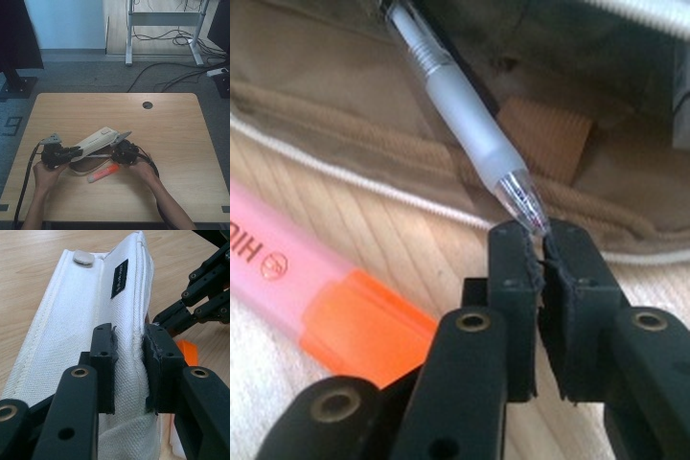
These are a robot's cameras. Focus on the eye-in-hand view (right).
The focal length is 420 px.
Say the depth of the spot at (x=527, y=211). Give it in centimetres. 8.9 cm
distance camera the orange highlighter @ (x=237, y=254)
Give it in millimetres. 115 mm
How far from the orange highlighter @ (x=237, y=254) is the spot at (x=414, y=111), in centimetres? 6.3 cm
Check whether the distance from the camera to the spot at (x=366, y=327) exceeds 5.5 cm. yes
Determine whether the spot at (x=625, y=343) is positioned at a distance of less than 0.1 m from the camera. yes
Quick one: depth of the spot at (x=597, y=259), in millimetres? 77 mm
